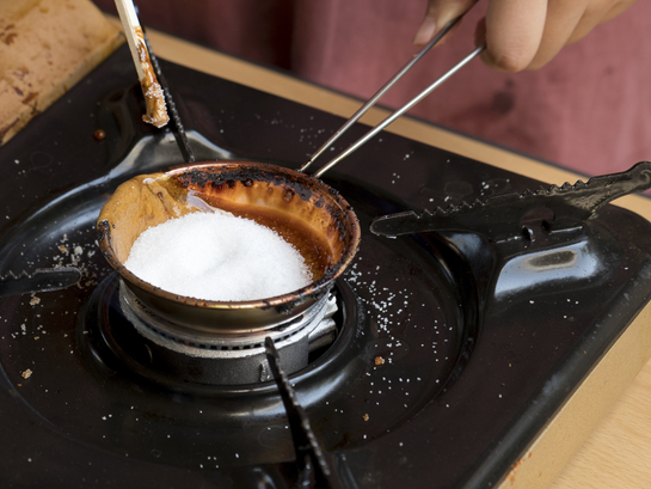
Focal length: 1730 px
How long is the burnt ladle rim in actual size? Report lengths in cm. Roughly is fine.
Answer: Probably 9 cm.
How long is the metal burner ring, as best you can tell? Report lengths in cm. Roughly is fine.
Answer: I'd put the metal burner ring at 7 cm.
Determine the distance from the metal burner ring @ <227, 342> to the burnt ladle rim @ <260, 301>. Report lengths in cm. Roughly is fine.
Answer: Just about 3 cm.
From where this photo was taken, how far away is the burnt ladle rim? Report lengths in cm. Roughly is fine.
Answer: Close to 58 cm.
